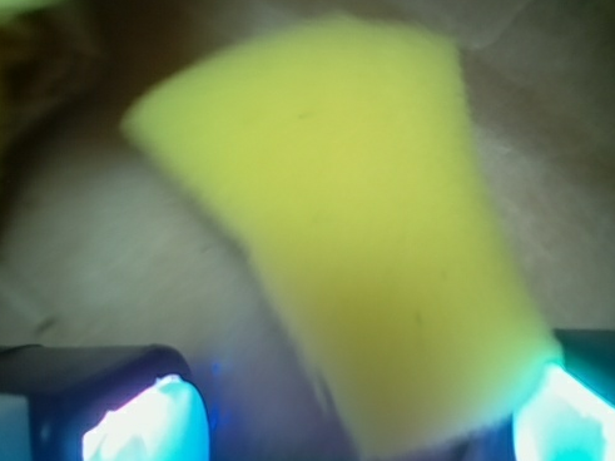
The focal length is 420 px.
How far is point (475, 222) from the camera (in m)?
0.09
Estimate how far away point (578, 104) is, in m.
0.08
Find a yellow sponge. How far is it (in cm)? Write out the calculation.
Location: (320, 135)
Edges: (255, 41), (518, 401)
Span in pixels = sqrt((518 - 255)**2 + (401 - 41)**2) = 446 px
True span ~ 9.1 cm
Distance = focal length * true span / span in pixels = 420 * 9.1 / 446 = 8.6 cm
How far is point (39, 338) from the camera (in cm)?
7.6
